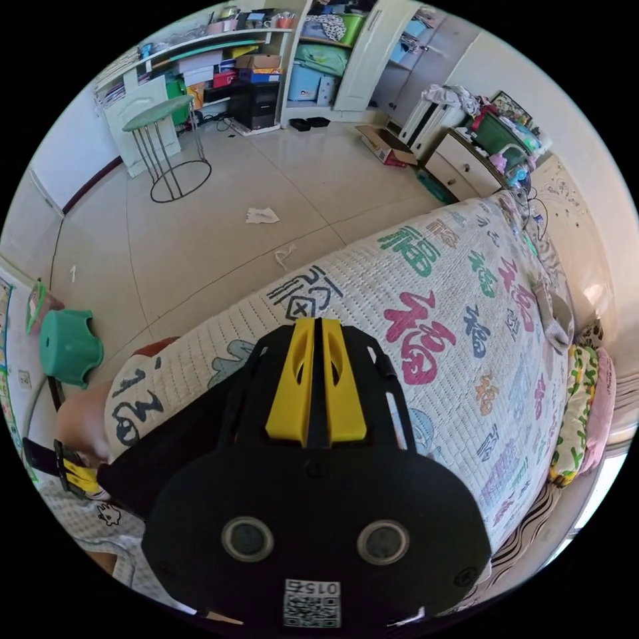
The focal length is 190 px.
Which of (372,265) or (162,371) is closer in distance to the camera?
(162,371)

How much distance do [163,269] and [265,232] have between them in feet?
1.811

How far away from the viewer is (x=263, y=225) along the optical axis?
0.870 meters

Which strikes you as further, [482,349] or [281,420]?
[482,349]

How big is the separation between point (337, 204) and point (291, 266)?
21.22 inches

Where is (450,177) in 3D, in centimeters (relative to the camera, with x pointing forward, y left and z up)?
(103.1, -110.9, 120.0)

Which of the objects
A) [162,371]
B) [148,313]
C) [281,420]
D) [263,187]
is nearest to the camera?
[281,420]

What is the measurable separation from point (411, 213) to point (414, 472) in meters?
1.522

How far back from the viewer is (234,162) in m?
0.937

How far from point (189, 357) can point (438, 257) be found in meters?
0.446

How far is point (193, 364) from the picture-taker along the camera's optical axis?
18.9cm

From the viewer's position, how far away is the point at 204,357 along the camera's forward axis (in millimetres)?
194

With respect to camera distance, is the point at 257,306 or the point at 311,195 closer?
the point at 257,306

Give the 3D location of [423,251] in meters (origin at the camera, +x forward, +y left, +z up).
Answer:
(0.306, -0.199, 0.132)

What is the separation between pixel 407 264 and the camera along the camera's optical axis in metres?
0.284

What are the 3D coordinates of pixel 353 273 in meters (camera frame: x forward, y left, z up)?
(0.263, -0.053, 0.071)

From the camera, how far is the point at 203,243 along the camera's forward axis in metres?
0.787

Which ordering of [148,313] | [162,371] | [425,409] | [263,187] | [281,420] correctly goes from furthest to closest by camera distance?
1. [263,187]
2. [148,313]
3. [425,409]
4. [162,371]
5. [281,420]

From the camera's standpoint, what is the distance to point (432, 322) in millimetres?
270

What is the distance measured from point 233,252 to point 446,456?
40.15 inches

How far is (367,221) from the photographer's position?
1.017 m

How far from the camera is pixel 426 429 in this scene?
23.1 centimetres

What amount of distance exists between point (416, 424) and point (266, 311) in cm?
26.4
